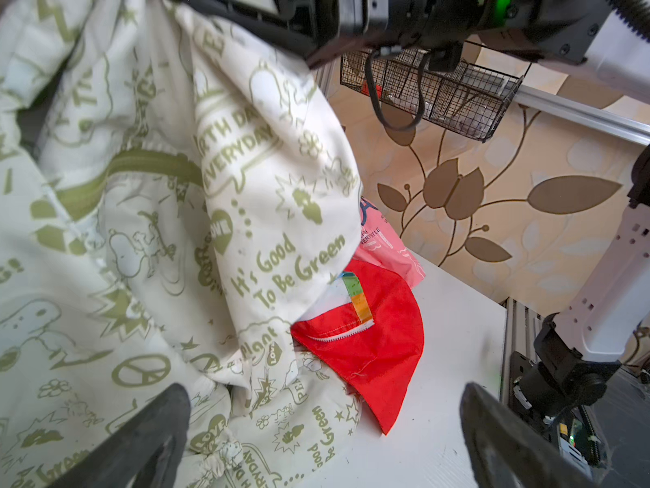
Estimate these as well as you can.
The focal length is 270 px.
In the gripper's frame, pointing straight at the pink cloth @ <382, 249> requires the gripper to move down.
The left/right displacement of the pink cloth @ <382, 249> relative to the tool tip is 101 millimetres to the right.
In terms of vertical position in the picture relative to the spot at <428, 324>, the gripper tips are further down.
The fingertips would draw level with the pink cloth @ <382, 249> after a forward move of 349 millimetres.
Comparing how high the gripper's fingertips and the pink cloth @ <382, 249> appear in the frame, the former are lower.
